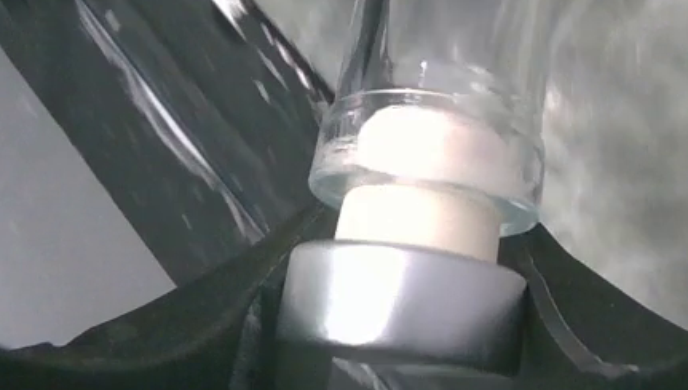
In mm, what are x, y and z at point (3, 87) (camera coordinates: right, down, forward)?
(-172, -56, 376)

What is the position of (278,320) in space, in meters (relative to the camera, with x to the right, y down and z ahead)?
(-0.008, 0.016, 0.095)

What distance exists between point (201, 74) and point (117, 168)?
6.7 centimetres

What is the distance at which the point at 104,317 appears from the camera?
36.1cm

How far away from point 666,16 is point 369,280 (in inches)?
6.37

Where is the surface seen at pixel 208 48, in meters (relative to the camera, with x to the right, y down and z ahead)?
(-0.057, -0.063, 0.301)

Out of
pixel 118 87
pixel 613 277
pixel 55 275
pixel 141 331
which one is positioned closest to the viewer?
pixel 141 331

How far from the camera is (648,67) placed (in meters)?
0.206

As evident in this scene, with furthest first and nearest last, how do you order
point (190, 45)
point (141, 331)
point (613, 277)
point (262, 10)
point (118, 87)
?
point (118, 87) → point (190, 45) → point (262, 10) → point (613, 277) → point (141, 331)

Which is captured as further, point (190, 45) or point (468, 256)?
point (190, 45)

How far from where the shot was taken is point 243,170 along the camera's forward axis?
11.82 inches

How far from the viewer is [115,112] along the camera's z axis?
333 millimetres

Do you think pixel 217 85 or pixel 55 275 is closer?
pixel 217 85

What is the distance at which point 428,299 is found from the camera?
87 mm

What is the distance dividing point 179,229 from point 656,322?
268mm

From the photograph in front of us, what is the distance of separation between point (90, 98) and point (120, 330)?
0.282 m

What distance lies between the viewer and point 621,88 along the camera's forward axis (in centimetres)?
21.1

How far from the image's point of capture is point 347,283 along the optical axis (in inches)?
3.51

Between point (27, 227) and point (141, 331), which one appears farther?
point (27, 227)

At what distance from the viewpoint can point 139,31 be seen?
31.9 cm

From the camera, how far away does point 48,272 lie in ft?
1.237

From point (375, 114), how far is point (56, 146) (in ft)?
0.984

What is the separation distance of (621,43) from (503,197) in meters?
0.139
